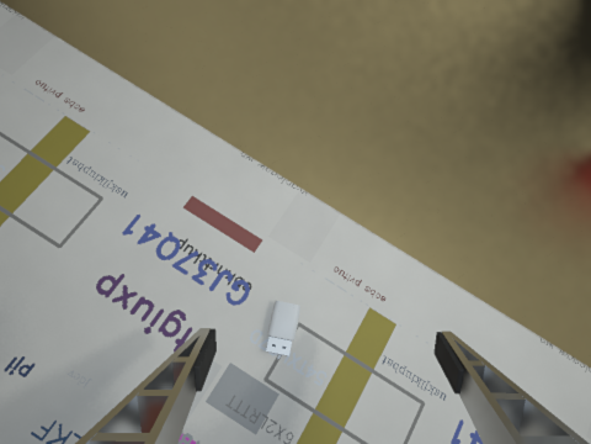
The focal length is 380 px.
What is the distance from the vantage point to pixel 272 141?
115.1cm

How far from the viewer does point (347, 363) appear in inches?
9.29

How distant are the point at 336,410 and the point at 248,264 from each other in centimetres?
10.3

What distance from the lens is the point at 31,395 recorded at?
21.8 cm

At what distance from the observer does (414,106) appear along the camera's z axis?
123.0 cm

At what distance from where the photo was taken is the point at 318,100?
1205 millimetres

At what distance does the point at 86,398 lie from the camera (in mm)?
220

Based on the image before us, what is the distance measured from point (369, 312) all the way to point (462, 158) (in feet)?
3.59

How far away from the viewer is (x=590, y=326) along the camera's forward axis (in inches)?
42.18

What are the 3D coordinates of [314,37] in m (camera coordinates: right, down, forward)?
(0.067, -0.614, 1.272)

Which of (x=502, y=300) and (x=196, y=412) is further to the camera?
(x=502, y=300)

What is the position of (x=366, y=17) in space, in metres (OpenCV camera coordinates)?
(0.249, -0.708, 1.315)

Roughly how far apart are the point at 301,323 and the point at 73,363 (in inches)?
5.20

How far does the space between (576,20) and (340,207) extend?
122.6cm

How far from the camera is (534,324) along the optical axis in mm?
1059
